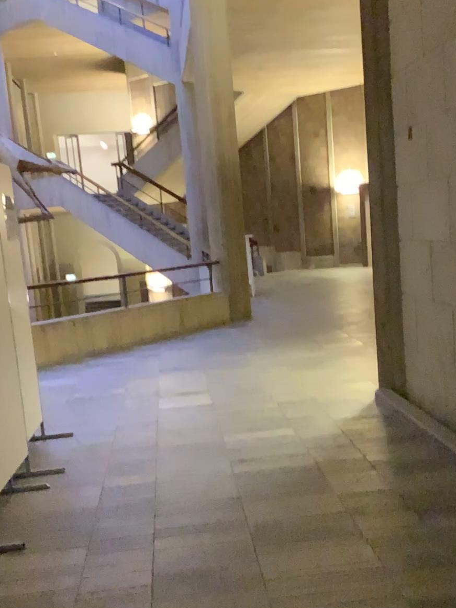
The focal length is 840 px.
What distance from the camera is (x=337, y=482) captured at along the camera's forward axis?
4464 millimetres

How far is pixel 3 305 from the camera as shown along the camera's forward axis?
4584mm

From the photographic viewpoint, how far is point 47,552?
3823 mm

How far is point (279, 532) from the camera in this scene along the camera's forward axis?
3.82 metres

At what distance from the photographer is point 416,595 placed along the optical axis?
3.05m

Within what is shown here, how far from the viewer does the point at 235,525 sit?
3.97 meters

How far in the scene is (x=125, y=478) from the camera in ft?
16.0
